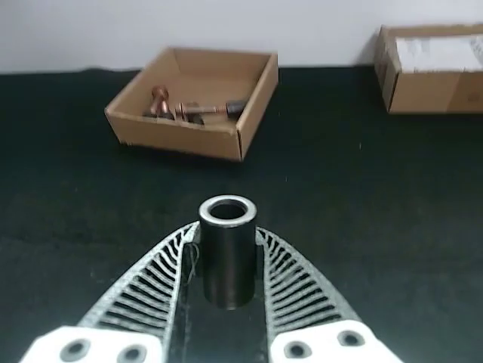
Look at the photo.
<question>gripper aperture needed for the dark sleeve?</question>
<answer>roughly 2.0 centimetres</answer>
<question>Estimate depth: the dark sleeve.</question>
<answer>roughly 11.4 centimetres</answer>
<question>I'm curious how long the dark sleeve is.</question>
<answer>roughly 4.2 centimetres</answer>
